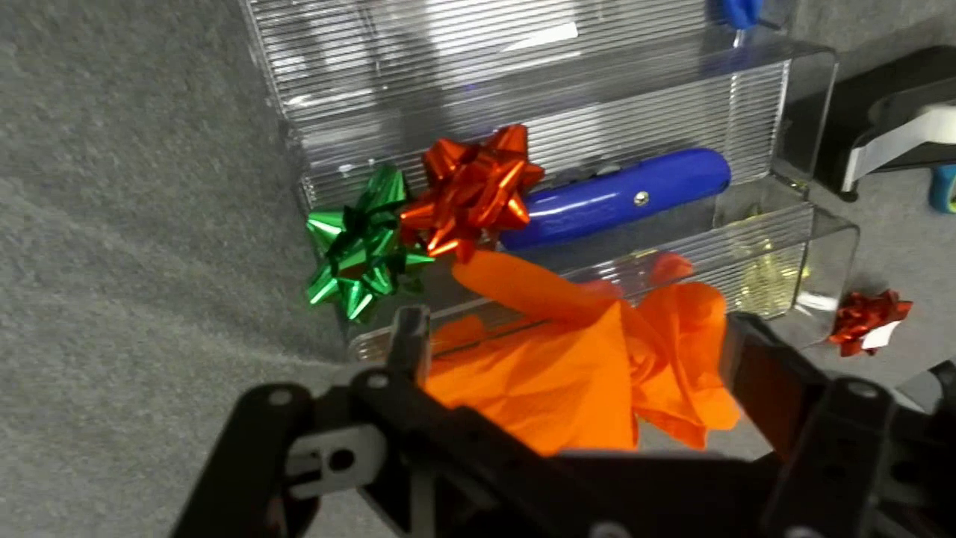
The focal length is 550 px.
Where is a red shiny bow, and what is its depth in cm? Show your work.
Position in the image: (474, 190)
Edge pixels: (451, 253), (498, 130)
Size in pixels = √((498 − 451)² + (253 − 130)²) = 132 px
Actual size ≈ 5.3 cm
Distance = focal length × actual size ÷ size in pixels = 550 × 5.3 ÷ 132 = 22.1 cm
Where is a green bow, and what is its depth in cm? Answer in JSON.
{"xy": [365, 243], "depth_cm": 21.2}
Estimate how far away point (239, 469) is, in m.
0.088
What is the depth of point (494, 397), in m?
0.205
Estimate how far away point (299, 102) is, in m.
0.252
